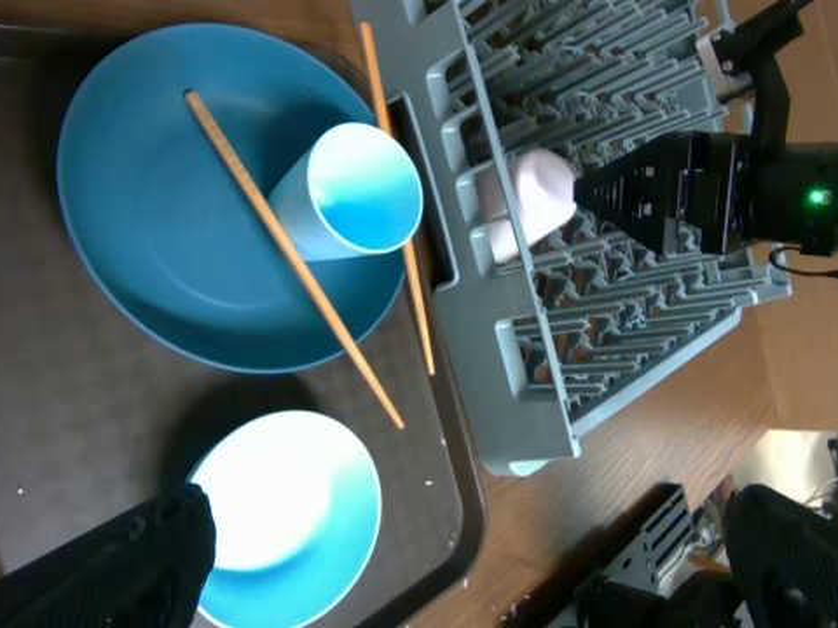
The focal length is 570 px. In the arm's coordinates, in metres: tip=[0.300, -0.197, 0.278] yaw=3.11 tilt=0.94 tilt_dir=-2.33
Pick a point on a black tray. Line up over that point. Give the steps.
Black tray: pixel (67, 417)
Spot straight below the gripper: (109, 448)
Gap right in the image ≈ -0.021 m
Gap up in the image ≈ 0.015 m
Image right, in the arm's axes = (cos(yaw), sin(yaw)) = (cos(3.11), sin(3.11)) = (-1.000, 0.032)
Image up, in the arm's axes = (-sin(yaw), cos(yaw)) = (-0.032, -1.000)
Move = gap right · image right + gap up · image up = -0.021 · (-1.000, 0.032) + 0.015 · (-0.032, -1.000) = (0.021, -0.016) m
Target = tip + move = (0.300, -0.197) + (0.021, -0.016) = (0.321, -0.213) m
Distance to move = √(0.021² + (-0.016)²) = 0.026 m
Already lined up (within 0.02 m)? 0.026 ≥ 0.02, so no
